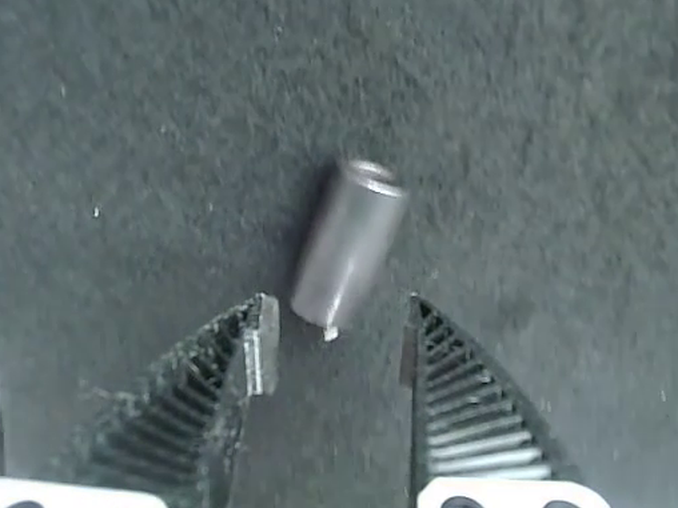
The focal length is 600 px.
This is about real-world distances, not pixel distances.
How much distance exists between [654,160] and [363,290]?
0.230ft

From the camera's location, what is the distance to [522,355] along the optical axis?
0.517 feet

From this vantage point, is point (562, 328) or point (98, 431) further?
point (562, 328)

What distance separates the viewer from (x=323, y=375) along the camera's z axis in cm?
16.1

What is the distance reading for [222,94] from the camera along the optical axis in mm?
130

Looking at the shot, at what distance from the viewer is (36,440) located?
170 mm

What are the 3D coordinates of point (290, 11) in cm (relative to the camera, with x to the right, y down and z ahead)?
(-1.0, -5.0, 12.3)

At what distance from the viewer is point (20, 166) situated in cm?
13.7

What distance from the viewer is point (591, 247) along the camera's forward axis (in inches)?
5.74

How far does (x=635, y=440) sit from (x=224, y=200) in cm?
12.3

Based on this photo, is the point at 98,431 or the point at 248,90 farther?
the point at 248,90

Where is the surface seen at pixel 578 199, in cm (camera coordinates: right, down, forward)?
(5.4, -1.3, 14.1)

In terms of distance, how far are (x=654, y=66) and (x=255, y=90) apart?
0.084 m

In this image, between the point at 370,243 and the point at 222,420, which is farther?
the point at 370,243

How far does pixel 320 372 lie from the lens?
0.161 metres

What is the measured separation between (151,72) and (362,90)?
4.6 cm

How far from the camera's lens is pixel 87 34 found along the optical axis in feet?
0.409

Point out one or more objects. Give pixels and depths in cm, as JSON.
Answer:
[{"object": "dark grey sleeve", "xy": [346, 244], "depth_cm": 13.7}]
